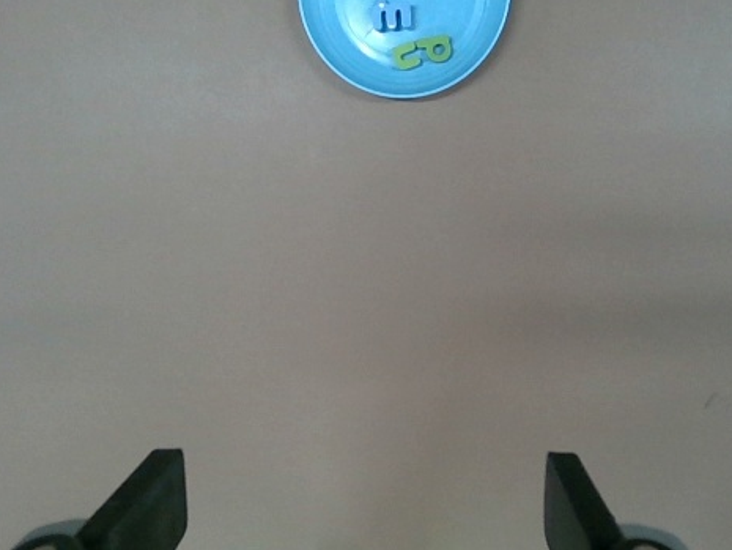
Q: Let me check the distance from the surface at (488, 476) to the surface at (523, 506).
a. 0.054 metres
b. 0.115 metres
c. 0.079 metres
d. 0.168 metres
A: a.
Q: What's the range from the camera to the surface at (389, 301)?
a. 2.775 metres
b. 1.341 metres
c. 0.313 metres
d. 0.648 metres
A: d.
Q: Estimate how far the surface at (269, 390) lies from the surface at (402, 364) in the physical scene.
a. 0.076 metres
b. 0.149 metres
A: b.
Q: Could you estimate how far the surface at (606, 449) is from the camera?
a. 1.263 metres
b. 0.660 metres
c. 0.345 metres
A: b.
